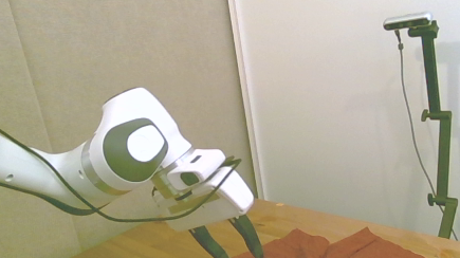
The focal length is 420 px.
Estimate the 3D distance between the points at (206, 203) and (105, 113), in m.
0.21
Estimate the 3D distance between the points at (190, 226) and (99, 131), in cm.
24.4
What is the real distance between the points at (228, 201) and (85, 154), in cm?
21.5
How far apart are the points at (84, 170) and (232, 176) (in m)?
0.21
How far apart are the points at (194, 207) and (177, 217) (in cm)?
5.8
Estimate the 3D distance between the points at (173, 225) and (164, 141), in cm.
20.9
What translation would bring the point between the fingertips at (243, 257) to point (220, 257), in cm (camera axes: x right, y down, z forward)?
-4.3, 0.4, 1.4
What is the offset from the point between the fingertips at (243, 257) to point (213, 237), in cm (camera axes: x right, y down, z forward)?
-5.6, -3.2, 1.5
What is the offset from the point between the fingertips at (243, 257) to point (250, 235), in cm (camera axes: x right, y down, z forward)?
1.4, -5.0, -4.8
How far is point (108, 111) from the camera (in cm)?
61.5
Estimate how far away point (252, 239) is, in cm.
69.6
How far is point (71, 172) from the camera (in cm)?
58.3
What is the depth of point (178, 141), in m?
0.66
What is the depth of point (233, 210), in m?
0.65
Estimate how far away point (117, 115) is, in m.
0.60
